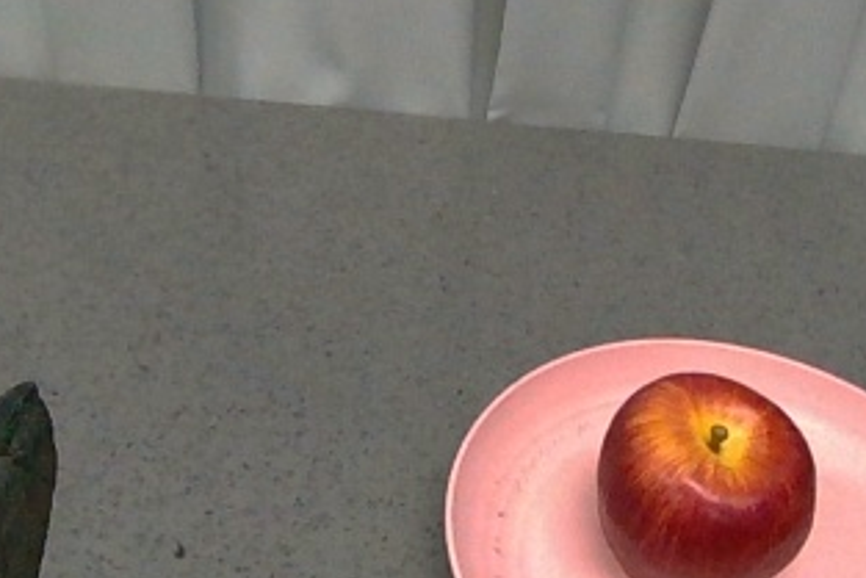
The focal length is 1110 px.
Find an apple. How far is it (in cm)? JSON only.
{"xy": [709, 468], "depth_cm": 39.1}
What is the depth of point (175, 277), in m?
0.588
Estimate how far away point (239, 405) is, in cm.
50.9
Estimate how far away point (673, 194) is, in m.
0.686
